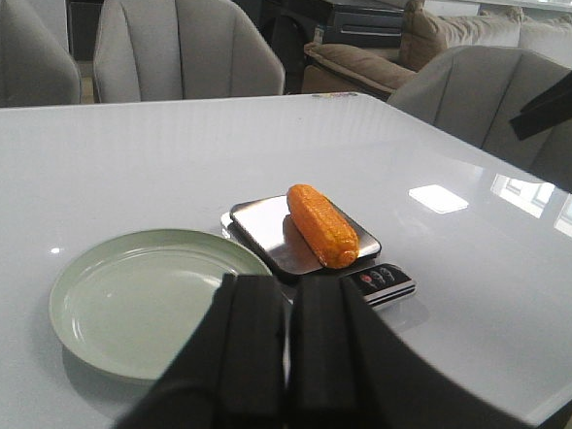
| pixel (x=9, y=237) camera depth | 0.508 meters. |
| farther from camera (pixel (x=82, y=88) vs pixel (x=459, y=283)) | Pixel (x=82, y=88). |
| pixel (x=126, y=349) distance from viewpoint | 0.396 meters. |
